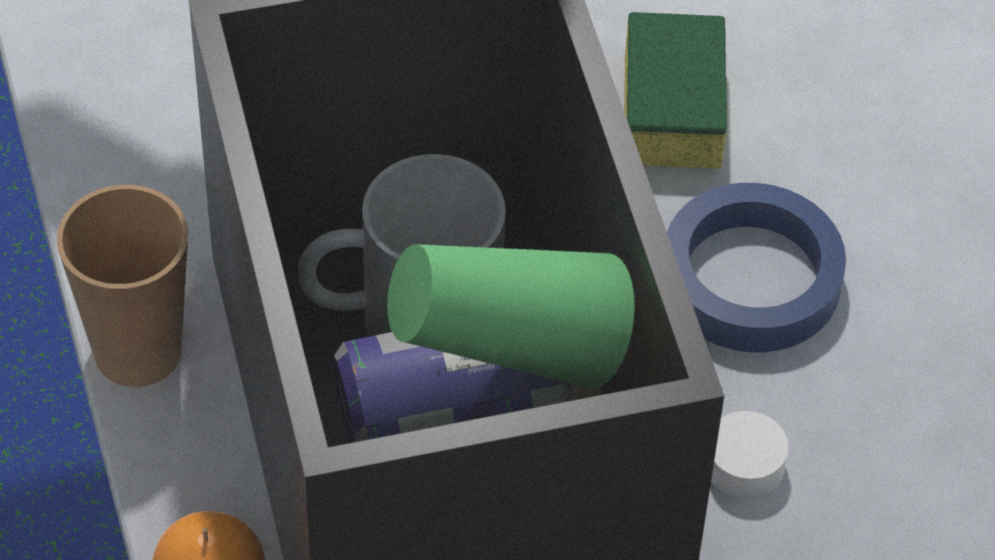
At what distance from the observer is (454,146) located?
160.9 cm

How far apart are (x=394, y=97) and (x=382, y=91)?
0.033 feet

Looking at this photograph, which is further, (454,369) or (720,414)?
(454,369)

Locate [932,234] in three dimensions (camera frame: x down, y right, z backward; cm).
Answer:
(-2.7, 25.5, -168.0)

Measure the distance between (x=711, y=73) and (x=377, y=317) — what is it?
26.4cm

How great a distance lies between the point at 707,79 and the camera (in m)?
1.696

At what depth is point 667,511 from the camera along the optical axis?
4.637 ft

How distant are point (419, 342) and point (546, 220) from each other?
26.7cm

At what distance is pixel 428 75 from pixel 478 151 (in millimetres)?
78

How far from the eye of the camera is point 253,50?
150.4 centimetres

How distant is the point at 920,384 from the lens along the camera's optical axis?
1.615 metres

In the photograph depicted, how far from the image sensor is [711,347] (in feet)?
5.339

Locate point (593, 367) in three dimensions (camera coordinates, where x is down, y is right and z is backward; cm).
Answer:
(4.3, 4.7, -140.7)

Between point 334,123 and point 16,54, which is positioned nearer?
point 334,123

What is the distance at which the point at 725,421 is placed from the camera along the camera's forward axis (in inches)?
61.92

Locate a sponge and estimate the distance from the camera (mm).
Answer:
(676, 88), 1691 mm

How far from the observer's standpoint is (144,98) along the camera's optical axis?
1.727 meters

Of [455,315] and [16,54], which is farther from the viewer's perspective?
[16,54]
